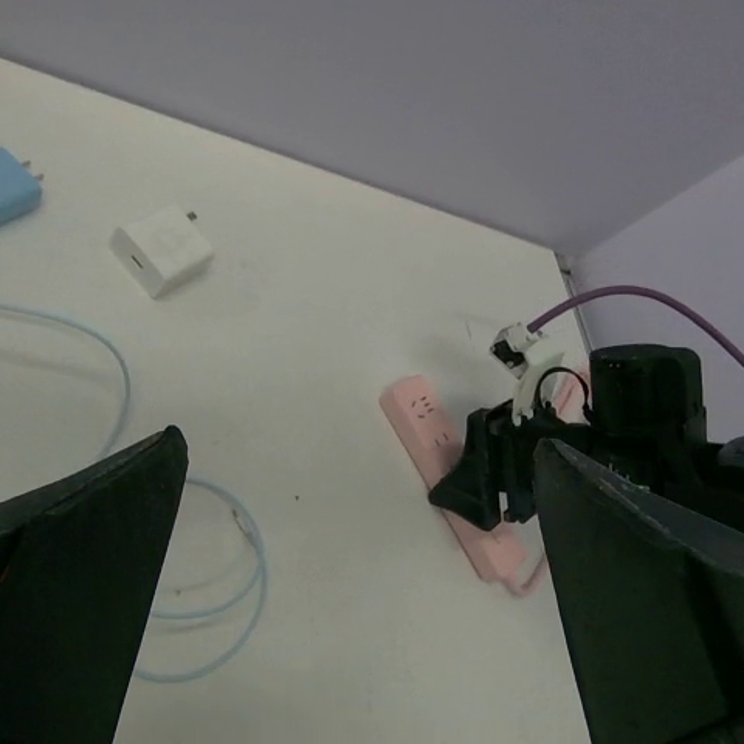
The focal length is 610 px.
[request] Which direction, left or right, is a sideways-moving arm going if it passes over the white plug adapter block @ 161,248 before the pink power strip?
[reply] right
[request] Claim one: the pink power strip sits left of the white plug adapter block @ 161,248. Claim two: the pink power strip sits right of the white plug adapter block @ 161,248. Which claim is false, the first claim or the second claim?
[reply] the first claim
